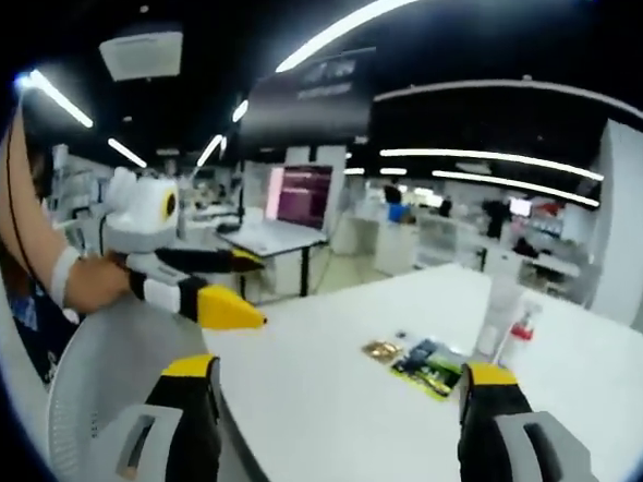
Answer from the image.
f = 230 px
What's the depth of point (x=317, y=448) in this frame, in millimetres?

187 millimetres

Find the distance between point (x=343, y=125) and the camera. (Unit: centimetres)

59.8 centimetres

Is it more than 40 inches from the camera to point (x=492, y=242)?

yes

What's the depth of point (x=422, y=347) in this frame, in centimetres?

39.3 centimetres

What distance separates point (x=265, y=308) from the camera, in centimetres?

53.3 centimetres

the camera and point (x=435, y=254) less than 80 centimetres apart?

no

